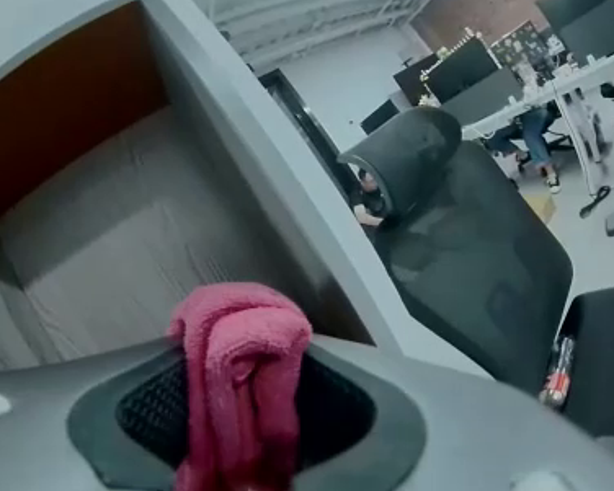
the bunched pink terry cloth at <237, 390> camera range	8.1 cm
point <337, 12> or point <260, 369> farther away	Point <337, 12>
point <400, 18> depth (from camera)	331.6 cm
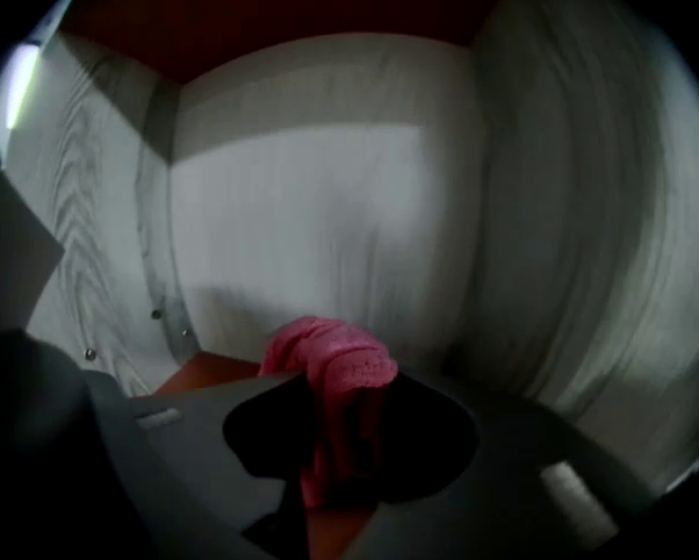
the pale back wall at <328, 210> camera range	10.6 cm
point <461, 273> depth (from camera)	10.7 cm
